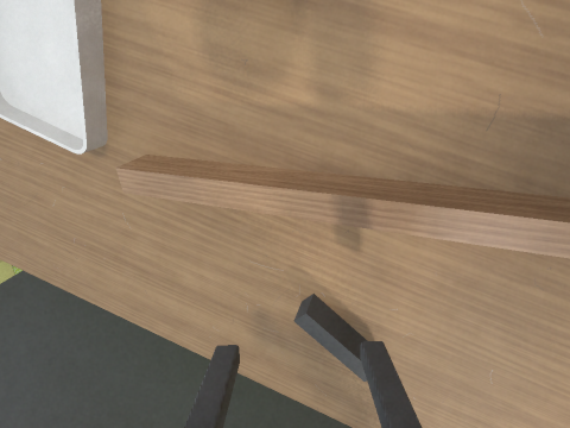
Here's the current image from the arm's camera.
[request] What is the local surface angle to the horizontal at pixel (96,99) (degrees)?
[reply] about 90 degrees
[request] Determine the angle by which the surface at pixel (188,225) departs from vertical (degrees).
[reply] about 90 degrees
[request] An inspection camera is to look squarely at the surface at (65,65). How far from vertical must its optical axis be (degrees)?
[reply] about 0 degrees
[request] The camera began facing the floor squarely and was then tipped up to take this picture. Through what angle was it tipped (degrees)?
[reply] about 36 degrees
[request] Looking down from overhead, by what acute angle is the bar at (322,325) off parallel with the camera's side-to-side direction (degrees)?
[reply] about 38 degrees
